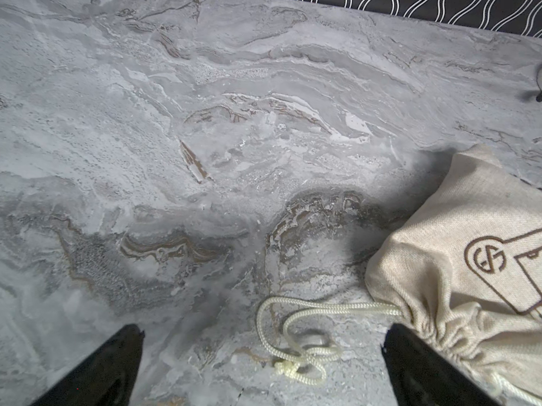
Compared with the jaws, the beige bag located at column 503, row 272 is off to the right.
In this image, the depth of the beige bag located at column 503, row 272 is roughly 0.182m.
